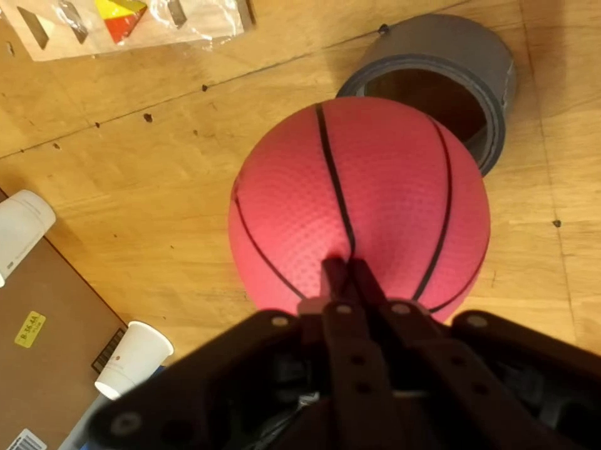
[request] From the camera's point of view, which is nearer: pixel (482, 95) or the ball located at (361, 194)? Answer in a sentence.
[reply] Of pixel (482, 95) and the ball located at (361, 194), the camera is closer to the ball located at (361, 194).
[request] the depth at pixel (220, 215)? Answer in a sentence.
[reply] From the viewpoint of this photo, pixel (220, 215) is 44.8 cm away.
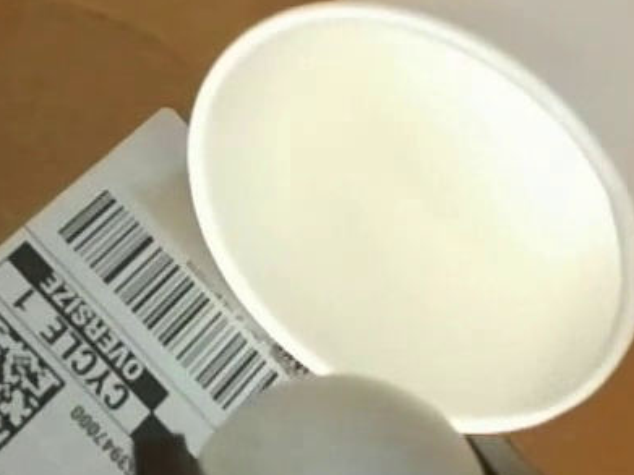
[request] the depth at pixel (317, 308)? Answer in a sentence.
[reply] From the viewpoint of this photo, pixel (317, 308) is 24.7 cm away.
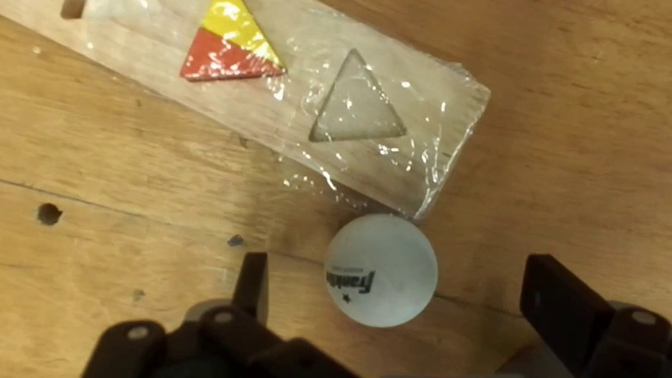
[request] the depth at the white ball located at (381, 270)? Answer in a sentence.
[reply] From the viewpoint of this photo, the white ball located at (381, 270) is 15.5 cm away.
